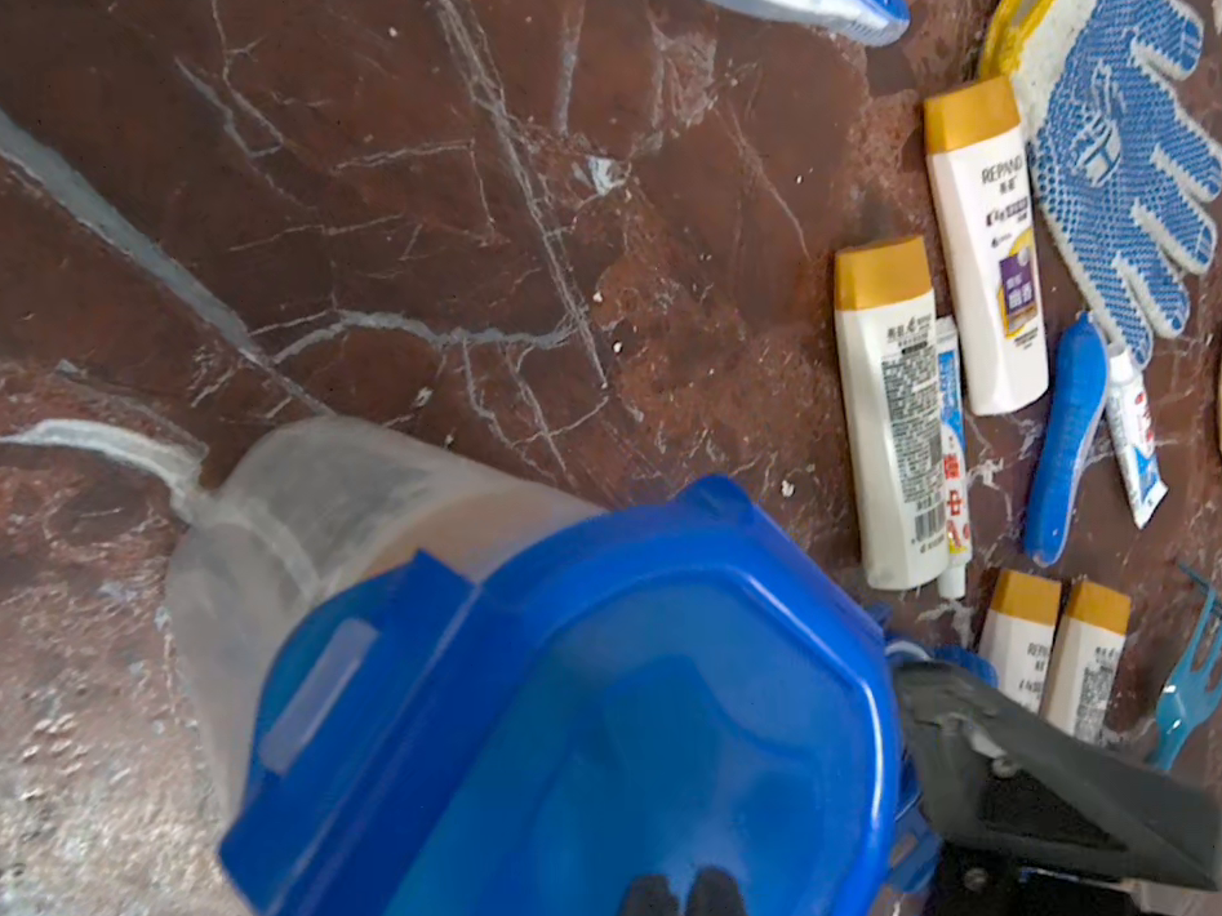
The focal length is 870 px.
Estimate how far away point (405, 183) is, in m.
0.218
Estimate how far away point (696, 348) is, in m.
0.279
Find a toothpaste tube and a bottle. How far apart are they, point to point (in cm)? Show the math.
Toothpaste tube: at (1129, 405), depth ≈ 42.2 cm
Bottle: at (974, 120), depth ≈ 31.5 cm
Offset across the image ≈ 14.6 cm
Depth offset = 42.2 - 31.5 = 10.7 cm
Distance = √(offset across the image² + depth offset²) = √(14.6² + 10.7²) = 18.1 cm
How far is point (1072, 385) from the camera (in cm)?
39.7
